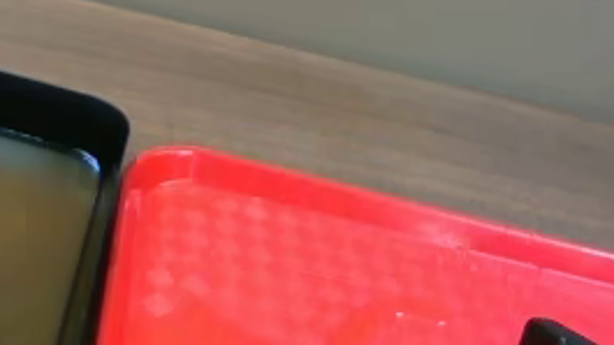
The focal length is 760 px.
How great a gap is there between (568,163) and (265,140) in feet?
0.873

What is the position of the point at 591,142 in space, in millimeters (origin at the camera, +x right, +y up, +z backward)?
(233, 28, -698)

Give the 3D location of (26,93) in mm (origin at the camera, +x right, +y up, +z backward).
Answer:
(-148, 41, -379)

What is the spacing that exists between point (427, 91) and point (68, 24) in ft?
1.003

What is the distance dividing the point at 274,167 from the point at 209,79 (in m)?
0.133

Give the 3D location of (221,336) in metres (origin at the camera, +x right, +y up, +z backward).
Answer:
(-0.039, -0.073, -0.342)

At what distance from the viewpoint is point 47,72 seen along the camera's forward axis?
0.471 meters

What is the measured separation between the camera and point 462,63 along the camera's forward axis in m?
0.699

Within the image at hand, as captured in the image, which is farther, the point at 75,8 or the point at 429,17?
the point at 429,17

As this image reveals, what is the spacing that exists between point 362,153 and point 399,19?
0.576ft

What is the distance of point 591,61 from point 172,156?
45.1 centimetres

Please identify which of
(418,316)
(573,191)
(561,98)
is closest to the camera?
(418,316)

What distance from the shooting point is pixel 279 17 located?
2.087 ft

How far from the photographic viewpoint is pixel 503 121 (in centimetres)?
66.9

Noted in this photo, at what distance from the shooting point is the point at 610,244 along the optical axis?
0.559 metres

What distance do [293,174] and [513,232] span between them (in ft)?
0.455

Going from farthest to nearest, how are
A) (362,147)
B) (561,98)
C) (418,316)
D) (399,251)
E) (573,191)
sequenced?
(561,98)
(573,191)
(362,147)
(399,251)
(418,316)

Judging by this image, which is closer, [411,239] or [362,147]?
[411,239]

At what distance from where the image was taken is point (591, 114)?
0.759 metres

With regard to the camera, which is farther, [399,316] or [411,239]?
[411,239]

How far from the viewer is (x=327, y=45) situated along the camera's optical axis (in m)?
0.661

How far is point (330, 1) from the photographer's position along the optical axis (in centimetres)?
63.7

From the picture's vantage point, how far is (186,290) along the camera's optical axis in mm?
356
